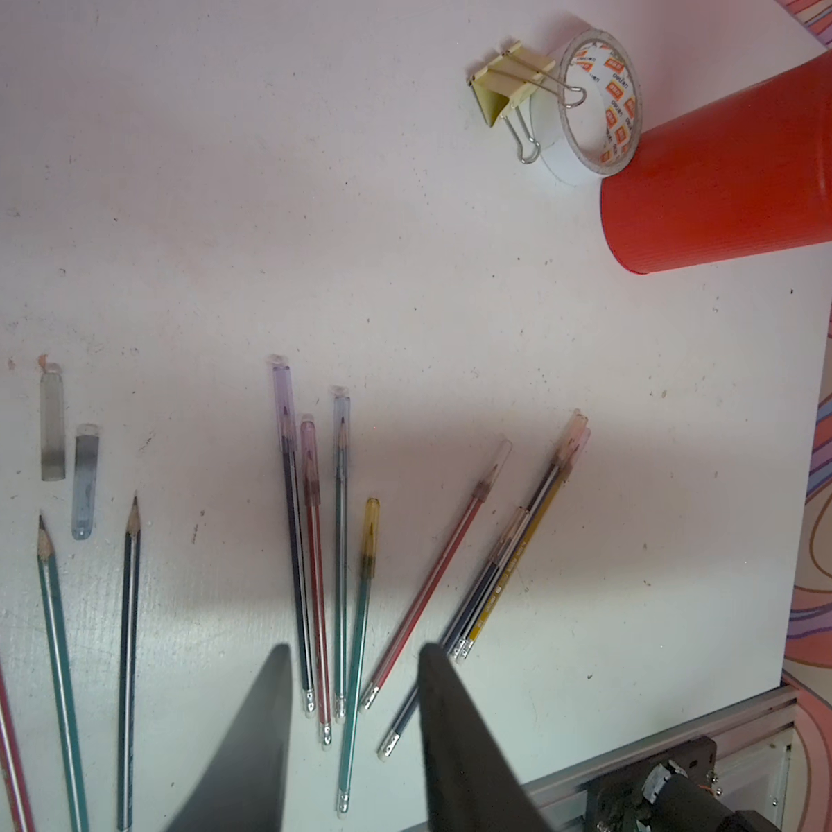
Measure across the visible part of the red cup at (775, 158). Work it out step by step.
True span ≈ 10.3 cm
Opposite edges: (744, 89), (815, 244)
Span in the image = √((815 − 744)² + (244 − 89)²) = 170 px
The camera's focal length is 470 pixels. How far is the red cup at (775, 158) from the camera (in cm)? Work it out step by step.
Distance = focal length × true span ÷ span in the image = 470 × 10.3 ÷ 170 = 28.5 cm
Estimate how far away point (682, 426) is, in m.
0.45
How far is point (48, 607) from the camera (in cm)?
22.8
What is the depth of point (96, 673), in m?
0.24
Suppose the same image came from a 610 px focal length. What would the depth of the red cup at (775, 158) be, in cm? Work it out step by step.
Distance = focal length × true span ÷ span in the image = 610 × 10.3 ÷ 170 = 37.0 cm
